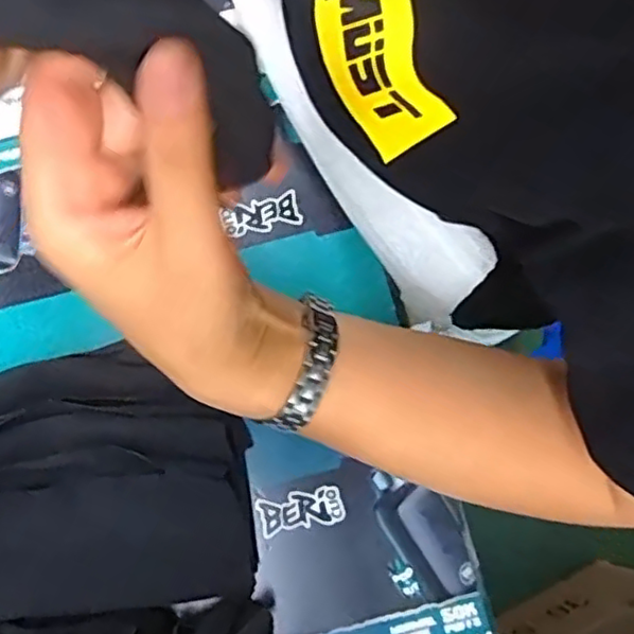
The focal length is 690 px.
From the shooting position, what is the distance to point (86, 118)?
205 mm

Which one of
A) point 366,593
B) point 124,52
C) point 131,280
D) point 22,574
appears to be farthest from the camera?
point 366,593

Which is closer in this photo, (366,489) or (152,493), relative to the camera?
(152,493)

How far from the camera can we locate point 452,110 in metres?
0.224

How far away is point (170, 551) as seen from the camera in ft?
0.966

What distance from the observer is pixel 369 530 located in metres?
0.336

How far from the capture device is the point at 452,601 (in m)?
0.331

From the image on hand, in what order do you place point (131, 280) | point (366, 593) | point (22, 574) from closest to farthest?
point (131, 280), point (22, 574), point (366, 593)

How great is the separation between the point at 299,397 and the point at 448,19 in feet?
0.463

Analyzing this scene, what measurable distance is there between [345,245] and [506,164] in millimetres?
155

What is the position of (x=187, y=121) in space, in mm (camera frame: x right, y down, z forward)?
(-36, -53, 191)

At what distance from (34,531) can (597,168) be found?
0.867 ft

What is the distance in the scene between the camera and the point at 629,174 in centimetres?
19.7

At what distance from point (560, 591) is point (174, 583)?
85.1 centimetres

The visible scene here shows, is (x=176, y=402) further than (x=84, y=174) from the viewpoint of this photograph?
Yes

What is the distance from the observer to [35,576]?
0.952ft

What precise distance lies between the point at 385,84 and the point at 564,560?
39.03 inches

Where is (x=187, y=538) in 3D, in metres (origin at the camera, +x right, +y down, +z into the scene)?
(-0.058, 0.098, 0.297)

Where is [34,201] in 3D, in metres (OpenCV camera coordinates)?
(-0.087, -0.035, 0.207)

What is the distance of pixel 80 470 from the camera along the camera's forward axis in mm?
308

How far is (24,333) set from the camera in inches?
13.69

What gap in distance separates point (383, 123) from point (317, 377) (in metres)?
0.098
